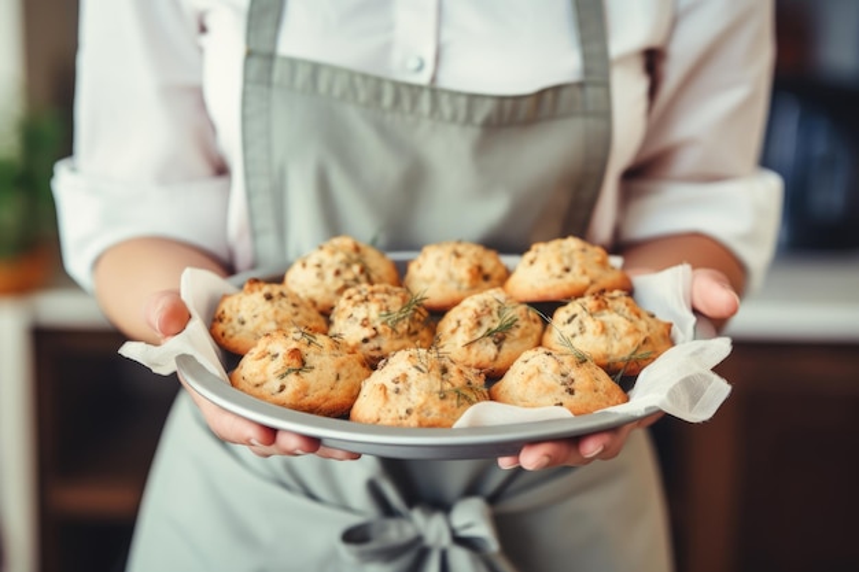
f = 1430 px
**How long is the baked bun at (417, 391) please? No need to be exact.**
Approximately 8cm.

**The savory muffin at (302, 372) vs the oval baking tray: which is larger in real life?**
The oval baking tray.

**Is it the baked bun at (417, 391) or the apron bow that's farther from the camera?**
The apron bow.

